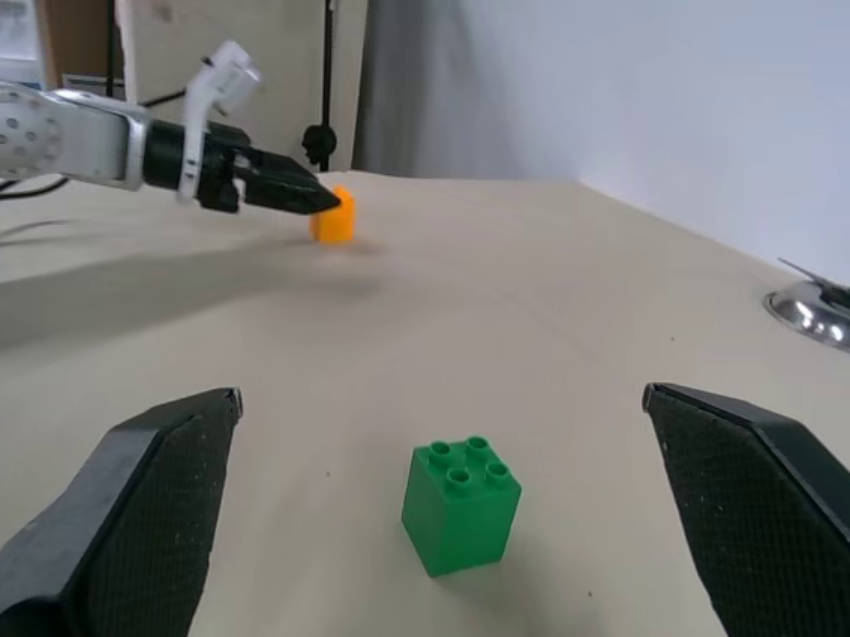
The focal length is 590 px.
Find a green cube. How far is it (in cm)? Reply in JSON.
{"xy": [462, 498], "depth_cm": 20.5}
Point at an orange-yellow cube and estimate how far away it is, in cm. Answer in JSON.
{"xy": [332, 225], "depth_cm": 50.0}
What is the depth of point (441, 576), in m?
0.223
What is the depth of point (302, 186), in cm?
43.8
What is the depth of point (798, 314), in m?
0.514
